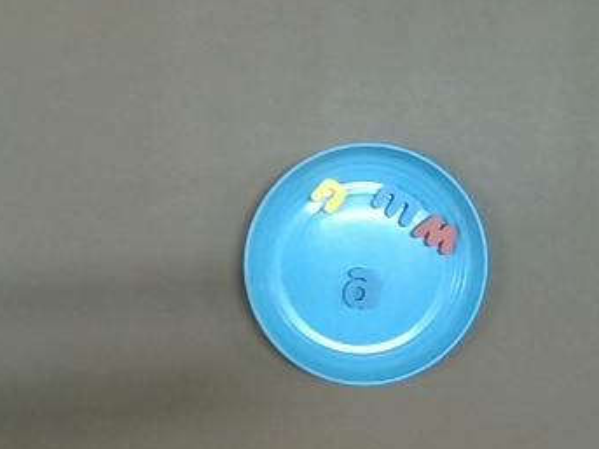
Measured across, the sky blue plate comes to 8 in.
